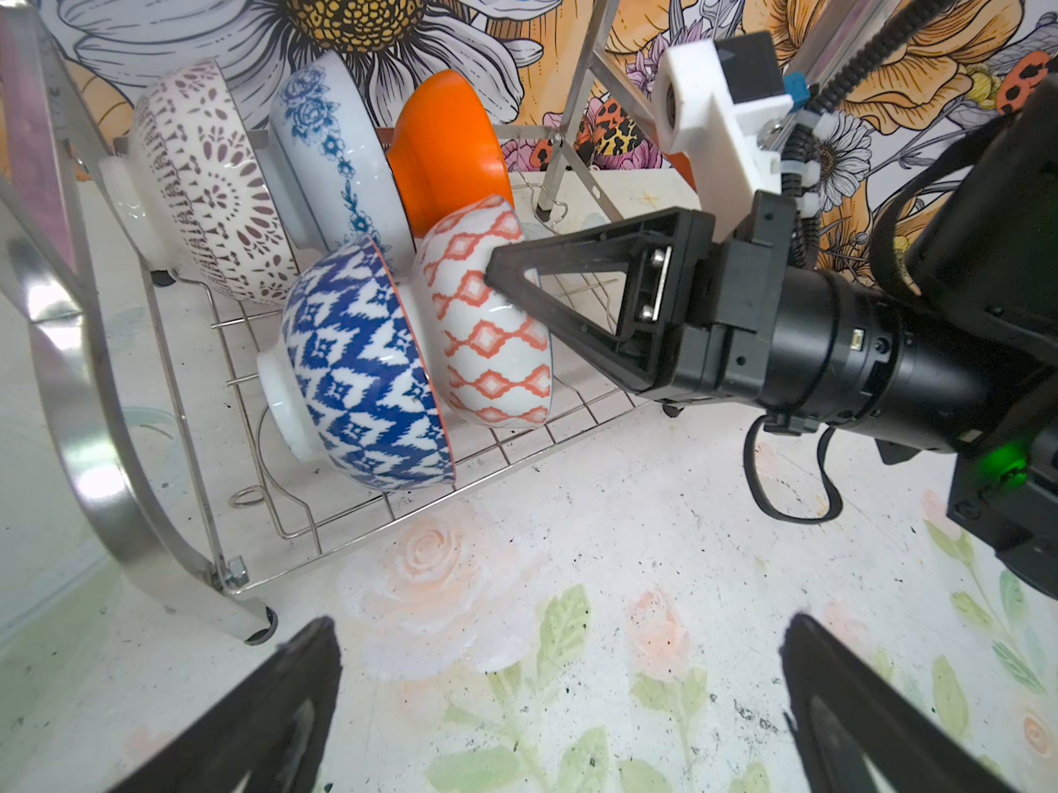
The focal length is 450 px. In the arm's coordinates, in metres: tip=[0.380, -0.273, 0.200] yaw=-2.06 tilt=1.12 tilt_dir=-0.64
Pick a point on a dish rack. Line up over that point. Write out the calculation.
Dish rack: pixel (94, 431)
Spot straight below the gripper: (450, 705)
Offset right in the image ≈ -0.119 m
Offset up in the image ≈ 0.049 m
Image right, in the arm's axes = (cos(yaw), sin(yaw)) = (cos(-2.06), sin(-2.06)) = (-0.470, -0.883)
Image up, in the arm's axes = (-sin(yaw), cos(yaw)) = (0.883, -0.470)
Move = offset right × image right + offset up × image up = -0.119 × (-0.470, -0.883) + 0.049 × (0.883, -0.470) = (0.099, 0.082) m
New position = tip + move = (0.380, -0.273) + (0.099, 0.082) = (0.479, -0.191) m
Distance to move = √(0.099² + 0.082²) = 0.129 m
Lined up before moving (within 0.02 m)? 0.129 ≥ 0.02, so no
